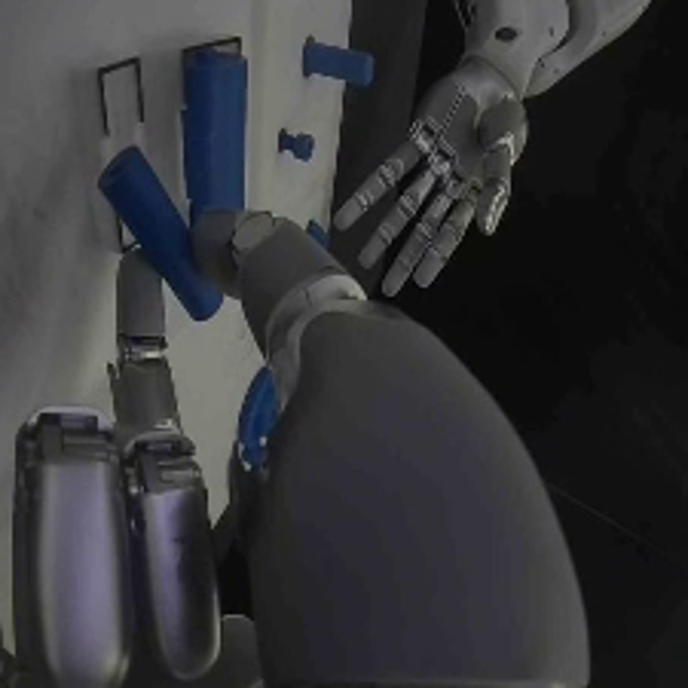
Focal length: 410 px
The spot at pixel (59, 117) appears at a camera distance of 111 millimeters.
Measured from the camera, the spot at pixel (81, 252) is 138 millimeters away.
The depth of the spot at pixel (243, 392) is 340 millimeters.
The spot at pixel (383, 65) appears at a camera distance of 472 millimeters.
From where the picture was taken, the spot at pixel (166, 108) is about 145 millimeters away.
